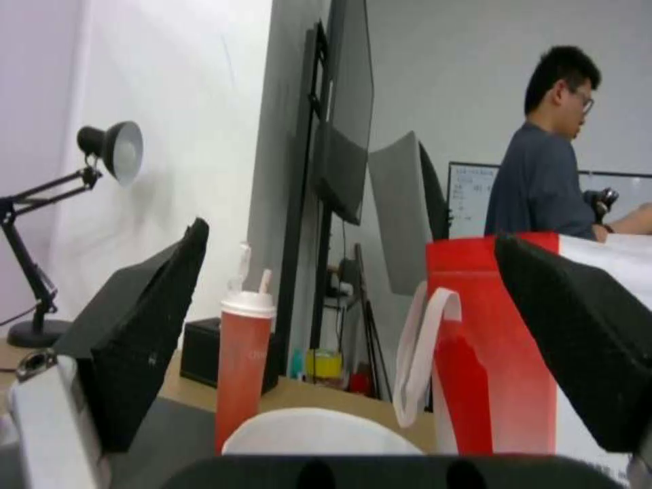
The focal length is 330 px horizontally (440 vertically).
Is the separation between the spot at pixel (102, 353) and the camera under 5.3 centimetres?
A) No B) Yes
A)
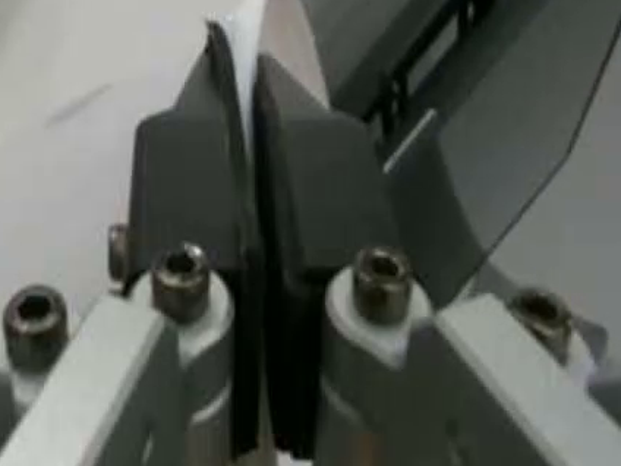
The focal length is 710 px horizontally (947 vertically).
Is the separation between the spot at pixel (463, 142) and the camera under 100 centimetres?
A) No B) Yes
B)
